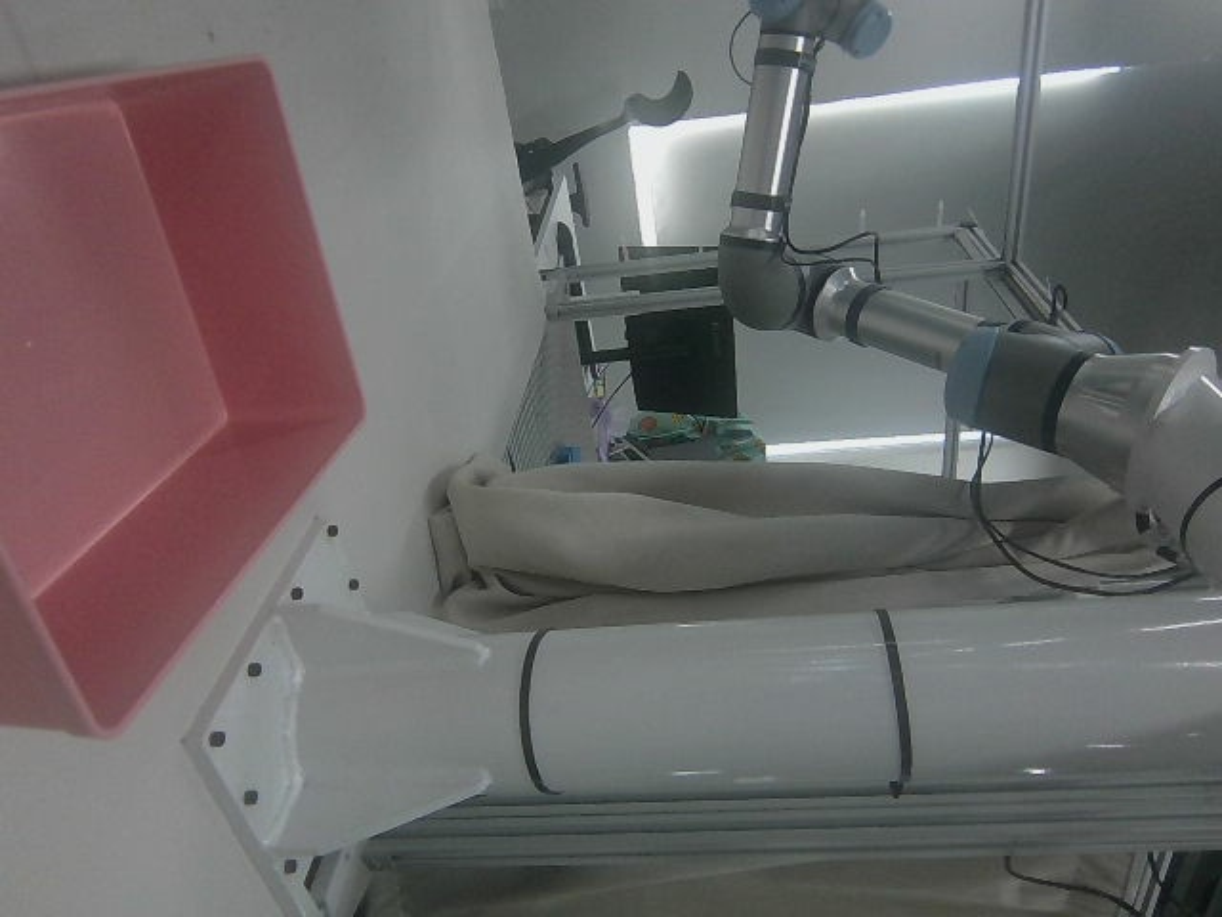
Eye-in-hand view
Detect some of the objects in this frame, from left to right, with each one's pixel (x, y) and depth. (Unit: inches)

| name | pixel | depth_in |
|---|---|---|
| pink plastic bin | [176, 363] | 22.7 |
| beige fabric cloth | [629, 543] | 39.6 |
| aluminum frame | [1007, 264] | 65.6 |
| aluminum frame | [1121, 818] | 27.5 |

